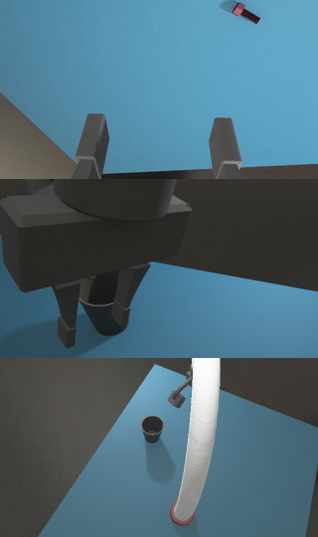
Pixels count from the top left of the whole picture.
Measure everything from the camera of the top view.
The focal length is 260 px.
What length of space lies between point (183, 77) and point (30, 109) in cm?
39.1

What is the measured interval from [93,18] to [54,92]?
0.708 ft

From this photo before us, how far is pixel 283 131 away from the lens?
372 millimetres

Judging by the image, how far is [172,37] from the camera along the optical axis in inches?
13.07

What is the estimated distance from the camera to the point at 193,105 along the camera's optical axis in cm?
40.0

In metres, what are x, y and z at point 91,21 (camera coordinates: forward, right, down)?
(0.358, -0.094, -0.096)

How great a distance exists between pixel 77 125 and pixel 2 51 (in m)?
0.205

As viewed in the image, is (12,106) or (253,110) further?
(12,106)

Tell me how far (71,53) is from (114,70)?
0.256 ft

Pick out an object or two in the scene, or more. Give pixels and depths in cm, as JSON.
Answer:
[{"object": "bolt", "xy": [245, 13], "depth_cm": 27.2}]

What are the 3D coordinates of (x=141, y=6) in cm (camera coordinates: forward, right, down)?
(31.7, -2.1, -10.3)

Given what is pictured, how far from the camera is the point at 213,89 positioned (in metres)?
0.365

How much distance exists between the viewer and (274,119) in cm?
36.4

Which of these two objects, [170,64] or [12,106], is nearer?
[170,64]

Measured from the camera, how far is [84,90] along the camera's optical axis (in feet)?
1.535

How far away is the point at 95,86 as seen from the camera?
17.64 inches

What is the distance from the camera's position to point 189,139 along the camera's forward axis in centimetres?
45.8

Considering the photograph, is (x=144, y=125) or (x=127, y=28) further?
(x=144, y=125)
